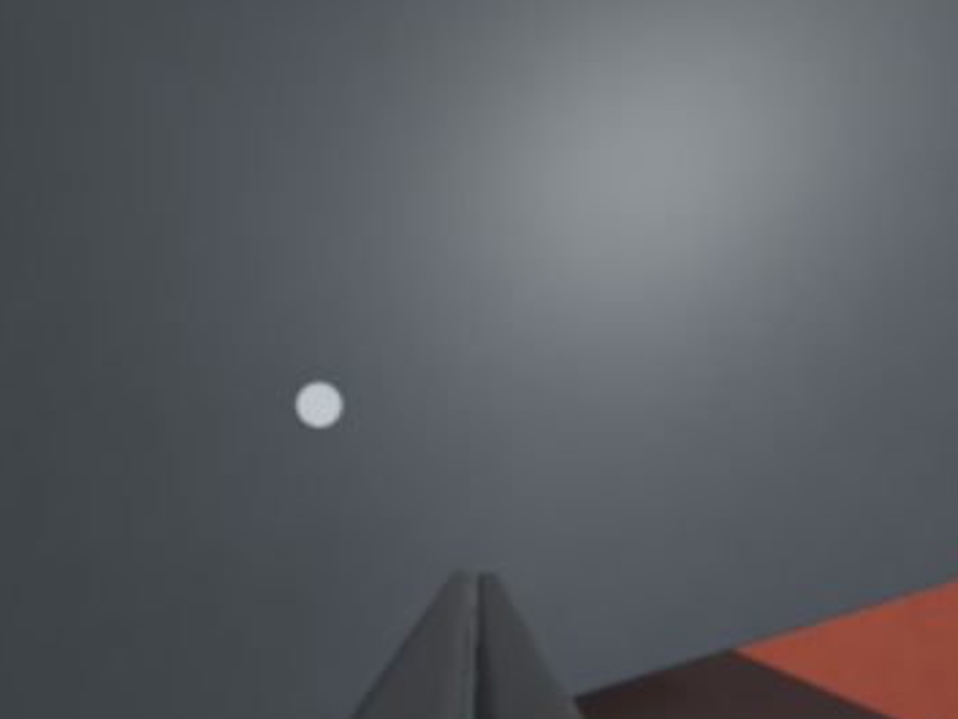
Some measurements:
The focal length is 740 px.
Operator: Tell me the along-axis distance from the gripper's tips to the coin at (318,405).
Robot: 22 cm
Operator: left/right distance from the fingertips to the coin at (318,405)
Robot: left 8 cm
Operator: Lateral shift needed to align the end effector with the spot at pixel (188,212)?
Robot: left 13 cm
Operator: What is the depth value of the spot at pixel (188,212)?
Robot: 34 cm
